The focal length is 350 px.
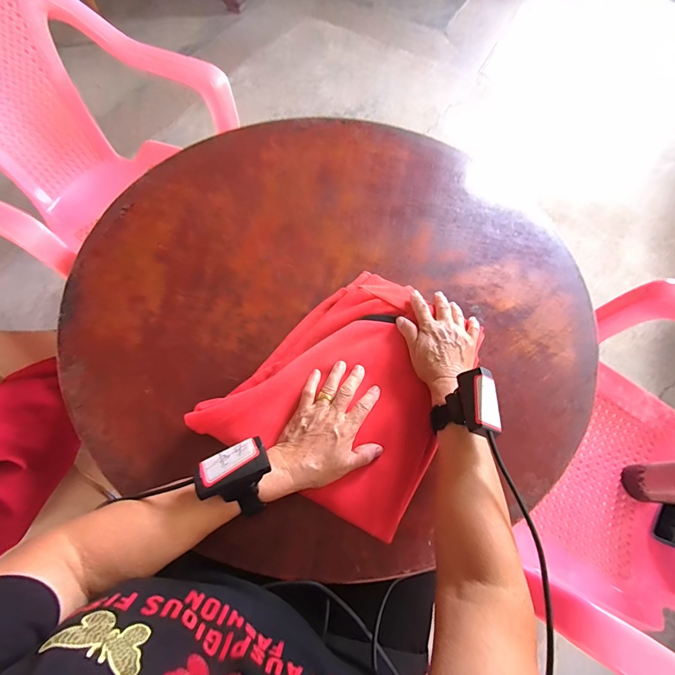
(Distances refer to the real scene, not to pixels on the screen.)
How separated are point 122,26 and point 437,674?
240.0 centimetres

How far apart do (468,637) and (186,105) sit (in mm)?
1847

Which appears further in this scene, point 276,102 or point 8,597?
point 276,102

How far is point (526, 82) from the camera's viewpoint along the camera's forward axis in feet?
5.57

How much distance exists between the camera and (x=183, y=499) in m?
0.34

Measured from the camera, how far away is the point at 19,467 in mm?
563

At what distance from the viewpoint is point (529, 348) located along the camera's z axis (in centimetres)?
52.6

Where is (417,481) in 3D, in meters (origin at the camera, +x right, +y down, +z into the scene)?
(0.095, 0.172, 0.419)

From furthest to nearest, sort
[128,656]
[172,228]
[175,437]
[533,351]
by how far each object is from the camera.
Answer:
[172,228] → [533,351] → [175,437] → [128,656]

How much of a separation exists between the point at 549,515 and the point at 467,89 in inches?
70.80

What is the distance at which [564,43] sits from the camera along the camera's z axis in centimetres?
186.2

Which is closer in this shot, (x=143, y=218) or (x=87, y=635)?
(x=87, y=635)

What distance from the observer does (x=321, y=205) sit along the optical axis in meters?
0.63

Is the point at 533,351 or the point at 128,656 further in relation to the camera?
the point at 533,351

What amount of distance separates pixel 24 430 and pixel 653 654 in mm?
882

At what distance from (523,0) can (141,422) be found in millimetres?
2821

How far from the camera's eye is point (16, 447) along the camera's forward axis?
57.3 cm

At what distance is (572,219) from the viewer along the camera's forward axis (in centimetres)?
134.5

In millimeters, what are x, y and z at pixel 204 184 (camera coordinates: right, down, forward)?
(-236, -270, 623)

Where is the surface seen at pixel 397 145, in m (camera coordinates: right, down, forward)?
(0.121, -0.387, 0.710)

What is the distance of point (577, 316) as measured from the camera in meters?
0.56

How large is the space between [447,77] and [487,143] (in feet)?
1.32

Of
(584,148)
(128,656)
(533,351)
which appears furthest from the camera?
(584,148)
